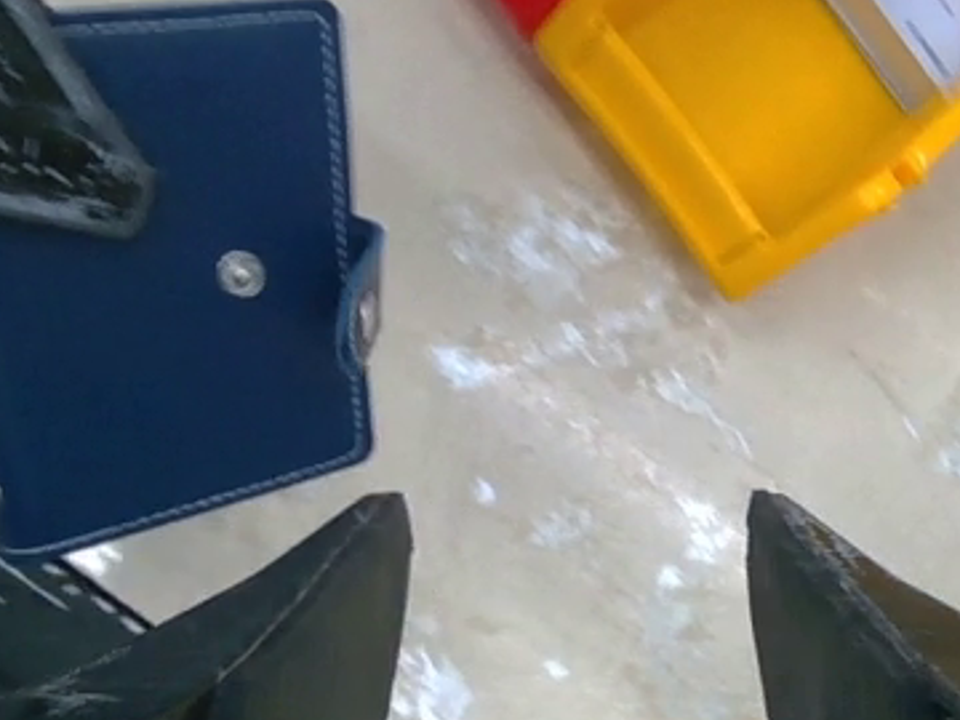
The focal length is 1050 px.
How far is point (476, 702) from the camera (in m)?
0.385
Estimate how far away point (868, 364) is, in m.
0.412
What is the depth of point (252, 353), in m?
0.216
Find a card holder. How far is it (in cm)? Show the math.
Position in the image: (153, 377)
Edges: (105, 11), (208, 507)
Size in the image = sqrt((208 - 105)^2 + (507 - 11)^2) = 507 px
Physical size: about 10.1 cm
Depth = focal length * physical size / size in the image = 1050 * 10.1 / 507 = 20.9 cm
